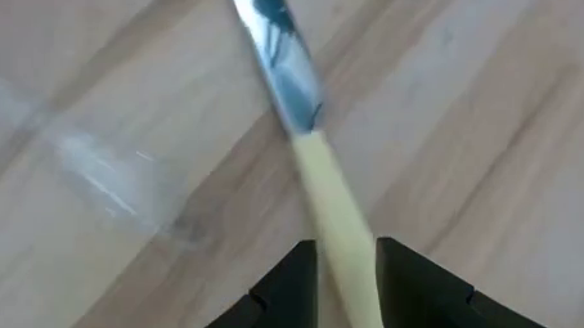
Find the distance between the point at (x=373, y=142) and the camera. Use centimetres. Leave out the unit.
13.2

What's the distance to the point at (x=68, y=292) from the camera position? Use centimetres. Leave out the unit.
11.1

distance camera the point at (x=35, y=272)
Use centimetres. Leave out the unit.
11.0

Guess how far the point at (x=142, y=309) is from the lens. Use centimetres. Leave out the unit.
11.4

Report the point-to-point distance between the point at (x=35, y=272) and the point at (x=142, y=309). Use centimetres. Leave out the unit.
2.9

